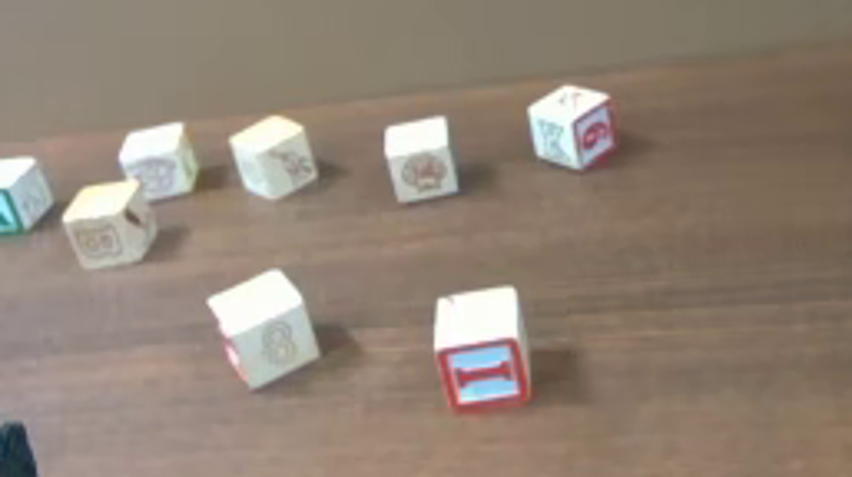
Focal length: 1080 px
width (the white cube at pixel (270, 336)) = 3.1cm.
real length of the red-marked cube at pixel (482, 346) = 4.2cm.
the red-marked cube at pixel (482, 346) physical width = 3.0cm.
depth to the white cube at pixel (270, 336) = 41.1cm.
